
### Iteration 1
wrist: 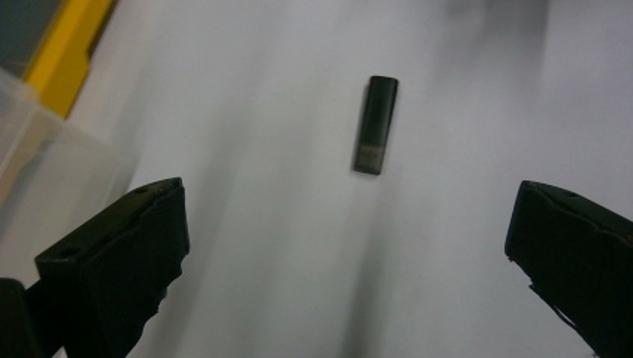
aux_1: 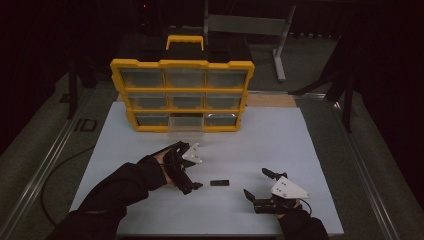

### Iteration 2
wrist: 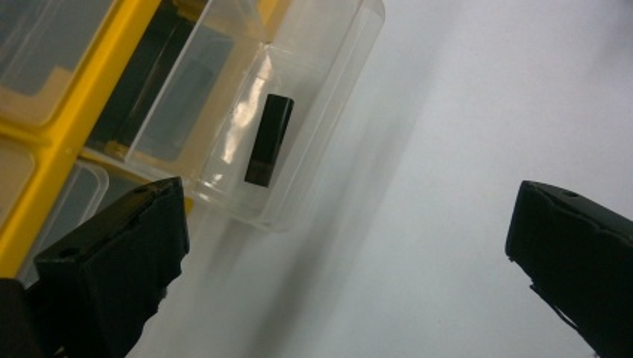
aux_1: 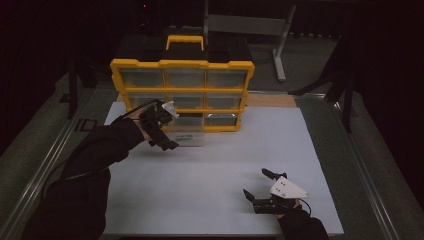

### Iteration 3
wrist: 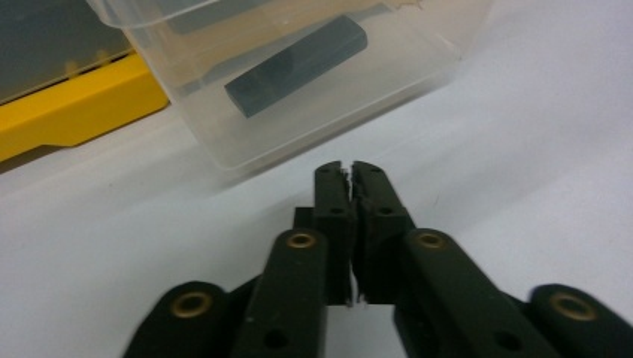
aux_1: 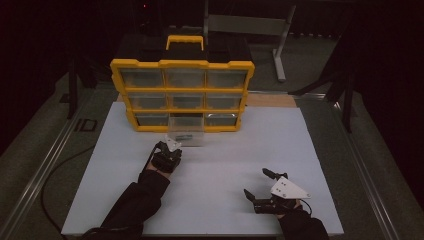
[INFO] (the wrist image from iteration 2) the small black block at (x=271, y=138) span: 6.0 cm.
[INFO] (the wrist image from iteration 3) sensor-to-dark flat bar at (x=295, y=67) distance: 13.2 cm.
